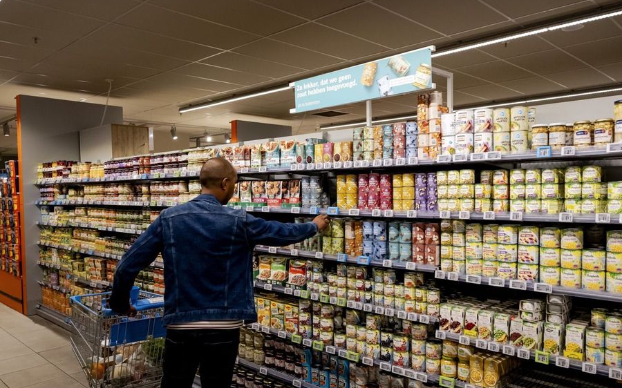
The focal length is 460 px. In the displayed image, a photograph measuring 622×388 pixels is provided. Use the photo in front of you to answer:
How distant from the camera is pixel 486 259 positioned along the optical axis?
286cm

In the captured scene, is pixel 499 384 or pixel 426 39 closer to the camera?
pixel 499 384

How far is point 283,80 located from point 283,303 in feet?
20.1

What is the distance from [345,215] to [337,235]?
189 mm

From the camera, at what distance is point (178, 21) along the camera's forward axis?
5809 millimetres

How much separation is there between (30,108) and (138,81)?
193 cm

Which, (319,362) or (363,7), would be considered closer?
(319,362)

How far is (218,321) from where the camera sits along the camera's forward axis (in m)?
2.50

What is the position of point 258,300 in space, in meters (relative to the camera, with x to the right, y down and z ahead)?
(-0.49, 0.99, 4.24)

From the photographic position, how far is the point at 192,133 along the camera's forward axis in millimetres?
17106

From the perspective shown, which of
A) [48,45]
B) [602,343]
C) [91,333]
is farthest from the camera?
[48,45]

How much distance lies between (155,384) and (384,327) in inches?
67.6

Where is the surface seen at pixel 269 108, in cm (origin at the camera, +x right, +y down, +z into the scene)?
(-111, -228, 1232)

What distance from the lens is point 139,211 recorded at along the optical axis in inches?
242

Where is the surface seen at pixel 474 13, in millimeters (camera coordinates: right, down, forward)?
(2062, -2277, 5778)

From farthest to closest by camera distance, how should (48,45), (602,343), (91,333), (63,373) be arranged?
(48,45), (63,373), (91,333), (602,343)

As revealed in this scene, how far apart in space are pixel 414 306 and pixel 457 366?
0.47m

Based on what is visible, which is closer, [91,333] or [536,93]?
[91,333]

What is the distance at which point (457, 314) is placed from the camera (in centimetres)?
298

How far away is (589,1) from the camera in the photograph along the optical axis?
5.51 m

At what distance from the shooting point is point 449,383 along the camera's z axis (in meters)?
2.96

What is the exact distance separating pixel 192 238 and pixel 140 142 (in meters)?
6.27

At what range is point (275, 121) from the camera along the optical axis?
14.6m
